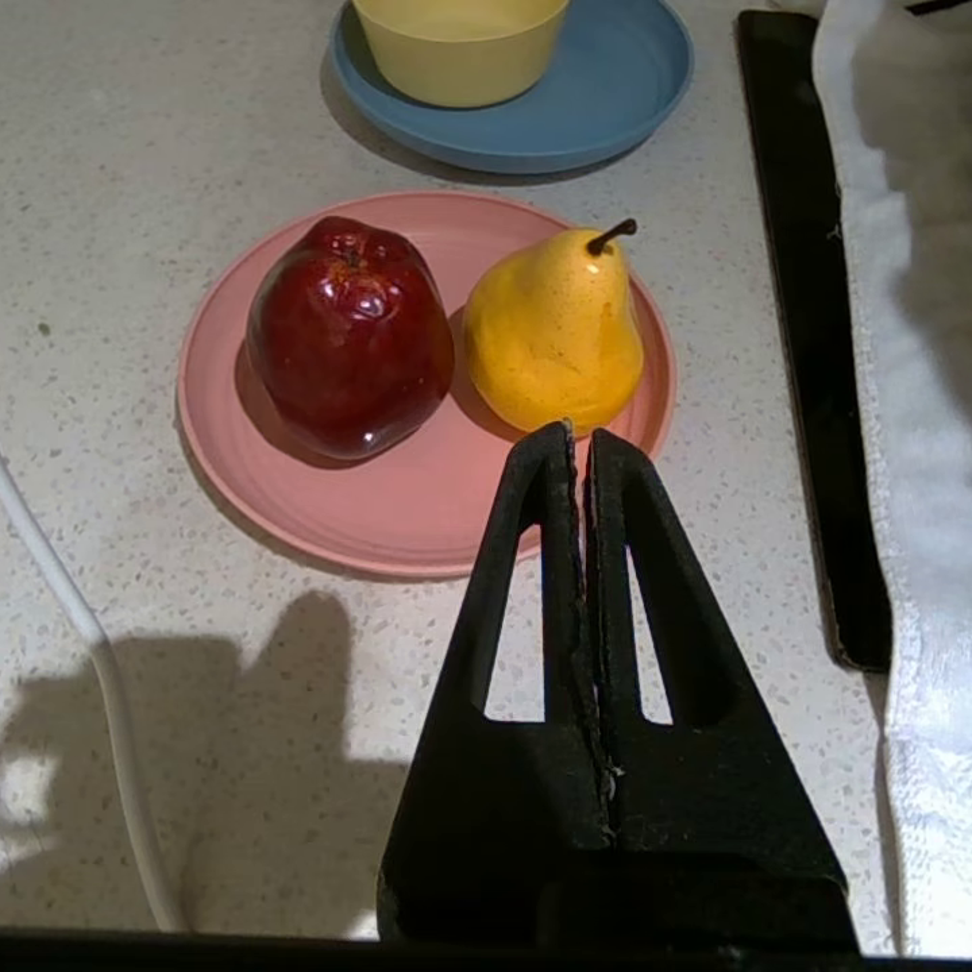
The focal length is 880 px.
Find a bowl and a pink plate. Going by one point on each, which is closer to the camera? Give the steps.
Bowl: at (459, 49), depth: about 43.7 cm
Pink plate: at (388, 515), depth: about 33.1 cm
Compare the depths: 33.1 < 43.7
Closer: pink plate
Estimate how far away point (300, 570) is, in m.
0.325
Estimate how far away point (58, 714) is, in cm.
29.0
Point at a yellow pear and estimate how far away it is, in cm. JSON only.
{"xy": [550, 319], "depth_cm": 30.6}
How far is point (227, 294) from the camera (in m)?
0.366
